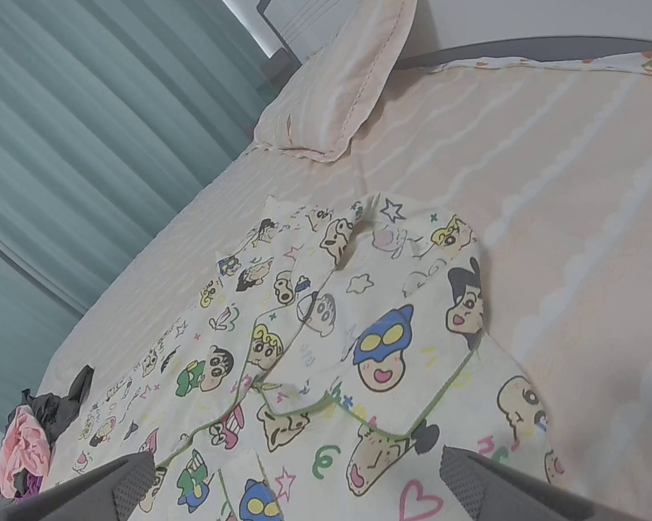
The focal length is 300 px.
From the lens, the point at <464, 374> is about 0.156 meters away.
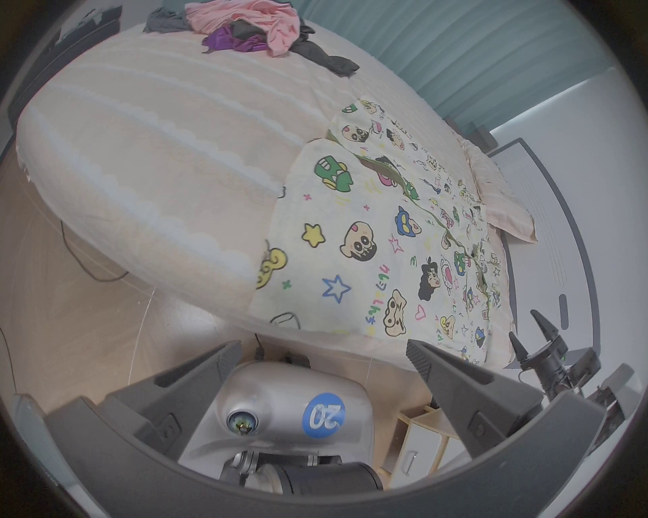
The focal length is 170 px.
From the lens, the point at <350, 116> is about 0.215 meters away.
